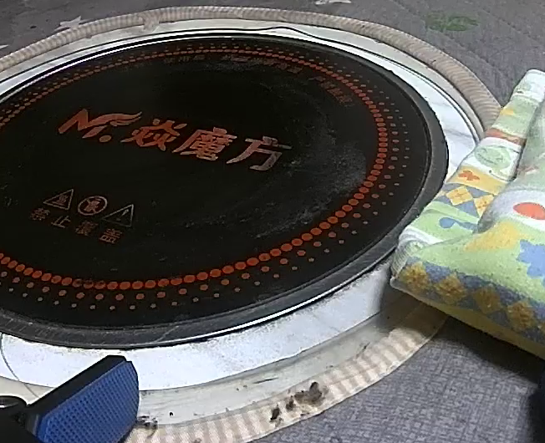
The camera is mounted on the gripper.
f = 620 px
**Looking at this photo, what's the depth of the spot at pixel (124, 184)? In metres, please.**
Approx. 0.204 meters

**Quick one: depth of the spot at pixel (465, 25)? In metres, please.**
Approx. 0.298 meters

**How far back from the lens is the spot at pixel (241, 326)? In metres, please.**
Approx. 0.151 meters

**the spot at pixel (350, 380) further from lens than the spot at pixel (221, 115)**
Nope

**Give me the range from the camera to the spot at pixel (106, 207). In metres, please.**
Approx. 0.195 meters

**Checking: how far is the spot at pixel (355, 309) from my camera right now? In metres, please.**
Approx. 0.154 meters

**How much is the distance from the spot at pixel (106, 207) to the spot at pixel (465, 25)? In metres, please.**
Approx. 0.209 meters

